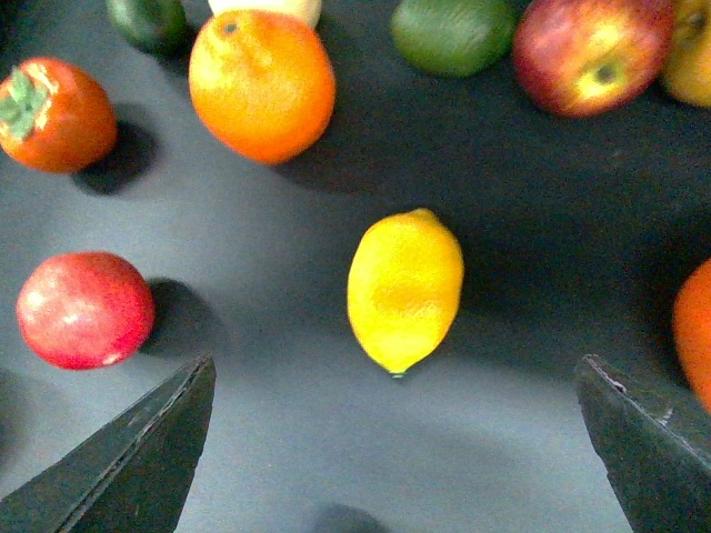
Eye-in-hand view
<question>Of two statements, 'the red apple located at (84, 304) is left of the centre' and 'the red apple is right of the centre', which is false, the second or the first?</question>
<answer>the second</answer>
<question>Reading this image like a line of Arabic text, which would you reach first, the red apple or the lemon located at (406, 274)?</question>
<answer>the lemon</answer>
